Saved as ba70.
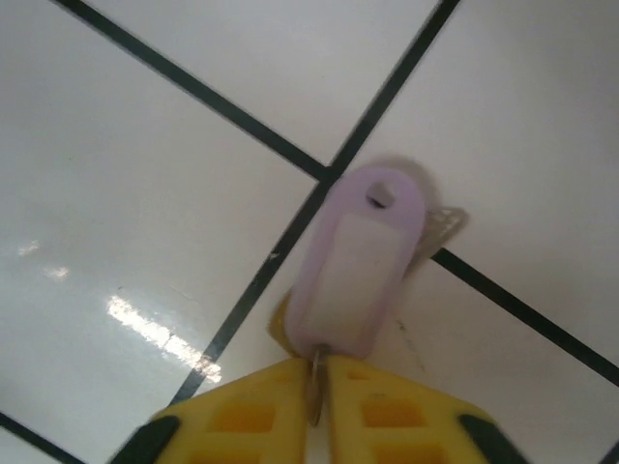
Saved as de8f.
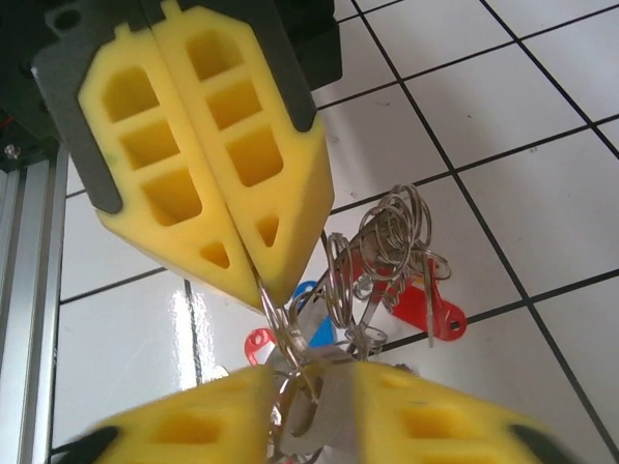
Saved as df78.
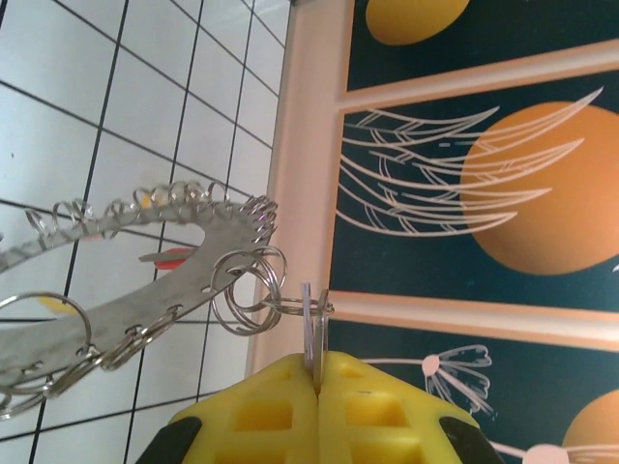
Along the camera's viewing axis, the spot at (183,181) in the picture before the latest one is 85 millimeters out.
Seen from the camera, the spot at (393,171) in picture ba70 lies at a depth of 88 millimeters.
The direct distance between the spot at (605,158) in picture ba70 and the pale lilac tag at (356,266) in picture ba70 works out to 63 millimeters.
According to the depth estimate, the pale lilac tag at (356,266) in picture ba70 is 92 millimeters from the camera.
